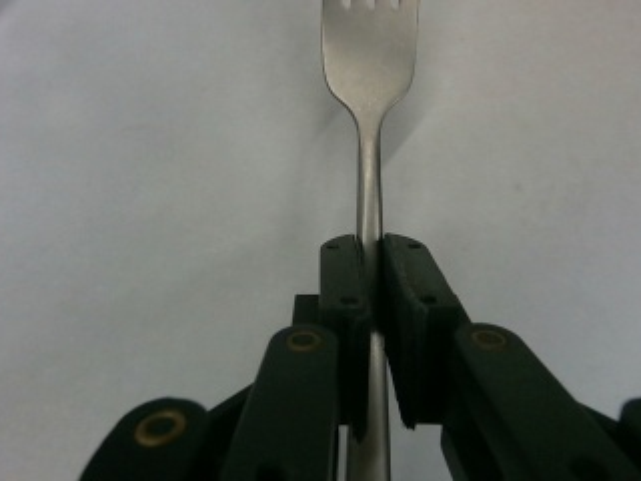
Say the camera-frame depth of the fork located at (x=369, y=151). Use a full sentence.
Relative to the camera, the fork located at (x=369, y=151) sits at a depth of 0.098 m.
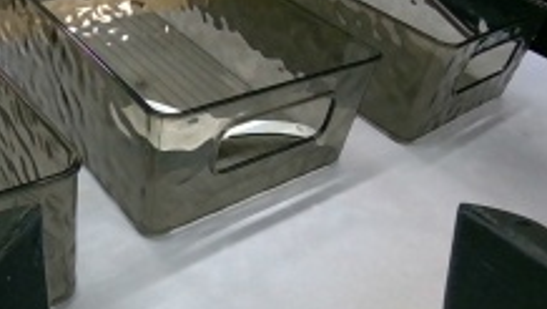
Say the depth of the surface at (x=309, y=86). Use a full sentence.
Relative to the camera, the surface at (x=309, y=86) sits at a depth of 0.284 m.
